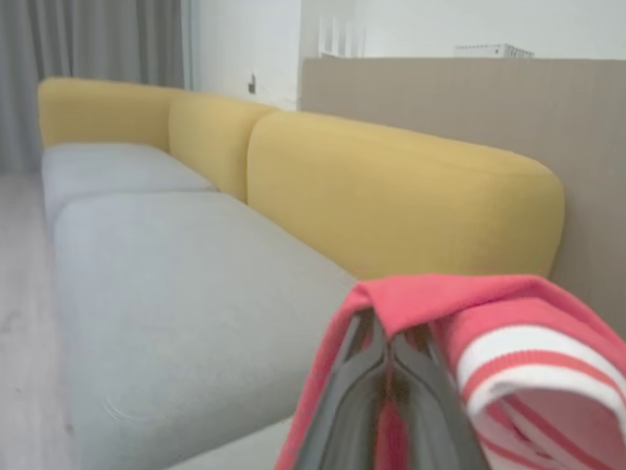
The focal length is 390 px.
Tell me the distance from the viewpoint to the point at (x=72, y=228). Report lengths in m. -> 1.165 m or so.
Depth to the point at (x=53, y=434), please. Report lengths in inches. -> 35.4 in, roughly.
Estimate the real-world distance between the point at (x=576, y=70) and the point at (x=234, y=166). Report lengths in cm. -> Roughly 127.7 cm in a straight line.
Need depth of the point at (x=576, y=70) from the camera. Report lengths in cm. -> Maybe 78.3 cm.
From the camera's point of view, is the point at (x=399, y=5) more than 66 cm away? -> Yes
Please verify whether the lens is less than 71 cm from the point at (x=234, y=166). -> No
